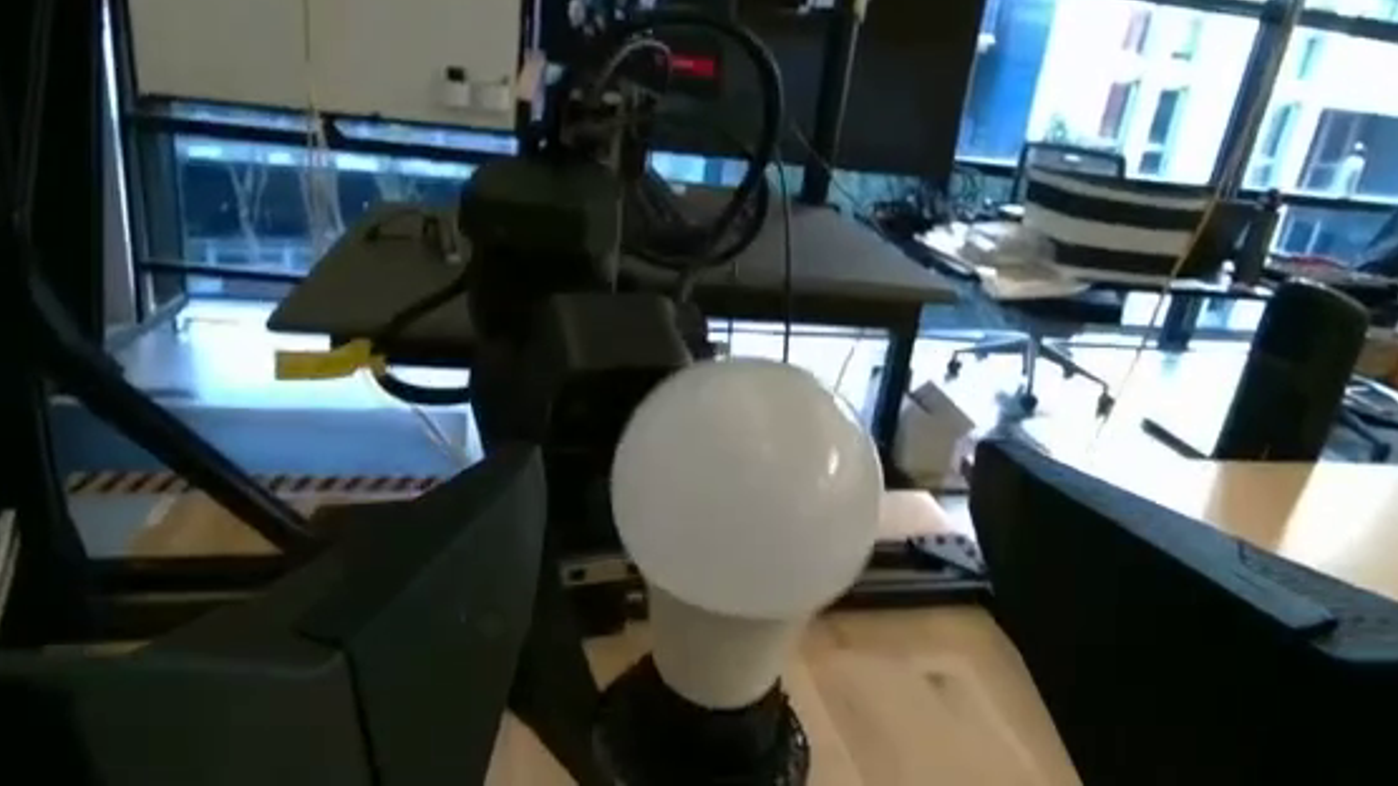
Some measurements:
### Can the hand, opened 130 mm, get around the white lightbulb?
Yes.

